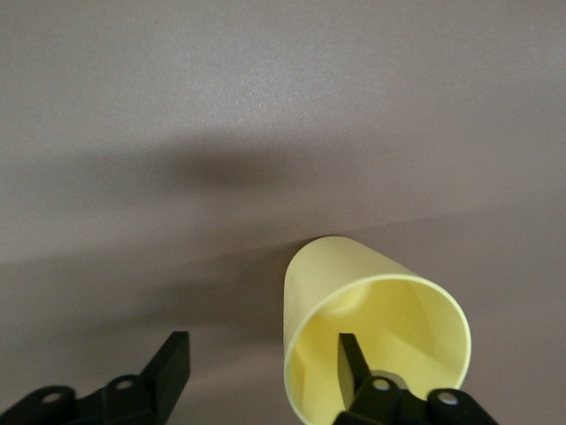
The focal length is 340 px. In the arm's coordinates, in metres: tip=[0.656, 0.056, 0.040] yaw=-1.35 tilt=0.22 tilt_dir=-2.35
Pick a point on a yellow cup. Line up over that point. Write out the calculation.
Yellow cup: pixel (376, 332)
Where the gripper would land: (259, 296)
Gap right in the picture ~ 0.064 m
Gap up in the picture ~ -0.012 m
Picture right, in the arm's axes = (cos(yaw), sin(yaw)) = (cos(-1.35), sin(-1.35)) = (0.219, -0.976)
Picture up, in the arm's axes = (-sin(yaw), cos(yaw)) = (0.976, 0.219)
Move = gap right * picture right + gap up * picture up = 0.064 * (0.219, -0.976) + (-0.012) * (0.976, 0.219) = (0.002, -0.065) m
Target = tip + move = (0.656, 0.056) + (0.002, -0.065) = (0.658, -0.009) m
Distance to move = sqrt(0.002**2 + (-0.065)**2) = 0.065 m
Already lined up (within 0.02 m)? 0.065 >= 0.02, so no
